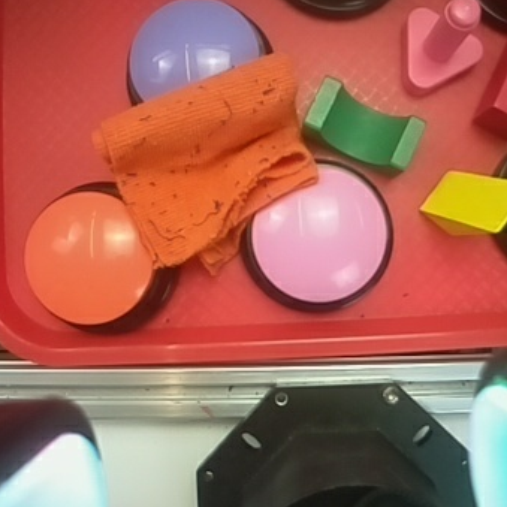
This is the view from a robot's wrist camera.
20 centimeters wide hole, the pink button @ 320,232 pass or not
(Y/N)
Y
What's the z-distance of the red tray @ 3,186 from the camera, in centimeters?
approx. 28.9 centimeters
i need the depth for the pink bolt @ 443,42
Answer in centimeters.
approx. 26.1 centimeters
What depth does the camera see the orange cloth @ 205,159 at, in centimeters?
approx. 26.2 centimeters
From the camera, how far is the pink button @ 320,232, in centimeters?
approx. 25.8 centimeters
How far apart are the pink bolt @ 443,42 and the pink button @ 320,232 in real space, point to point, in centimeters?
approx. 12.2 centimeters
